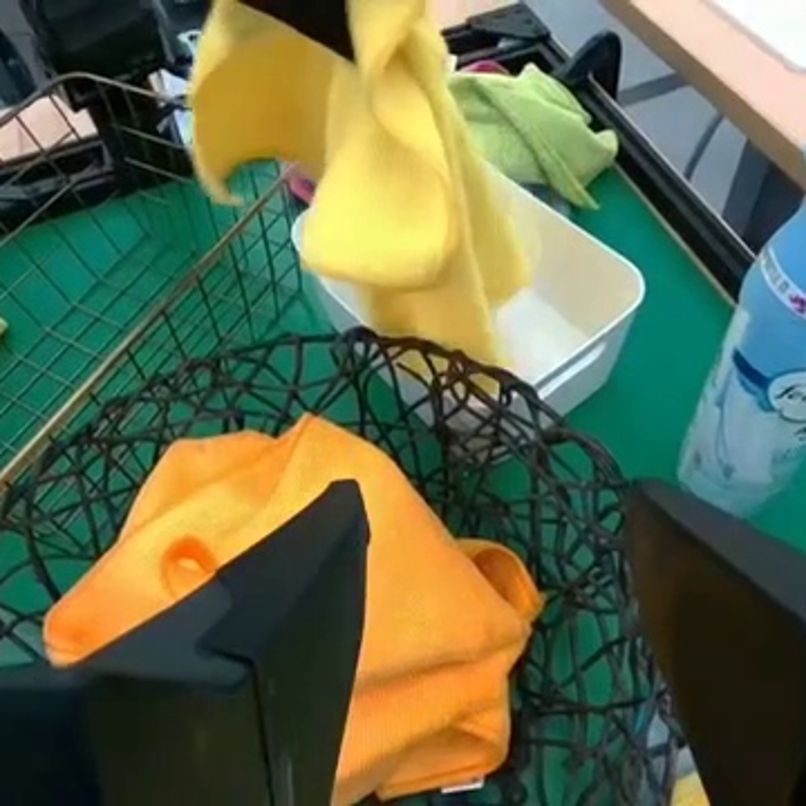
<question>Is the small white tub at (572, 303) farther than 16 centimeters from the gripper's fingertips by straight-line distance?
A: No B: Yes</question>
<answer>B</answer>
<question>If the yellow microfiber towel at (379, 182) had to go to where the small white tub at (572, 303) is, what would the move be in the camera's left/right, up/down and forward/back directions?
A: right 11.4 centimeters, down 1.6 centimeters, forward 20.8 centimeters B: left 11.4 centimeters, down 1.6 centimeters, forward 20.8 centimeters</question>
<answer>A</answer>
